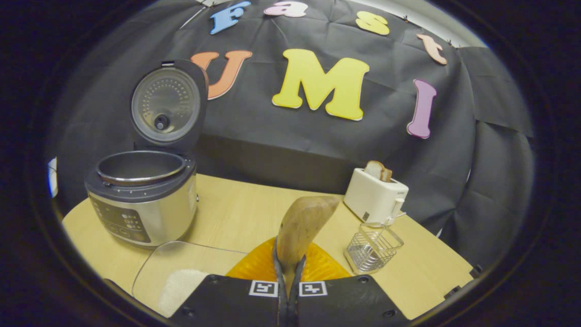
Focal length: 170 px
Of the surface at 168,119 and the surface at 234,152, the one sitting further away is the surface at 234,152.
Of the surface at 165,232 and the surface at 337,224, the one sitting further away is the surface at 337,224.
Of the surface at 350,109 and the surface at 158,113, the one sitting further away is the surface at 350,109.
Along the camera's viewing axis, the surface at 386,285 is 20.1 centimetres out.
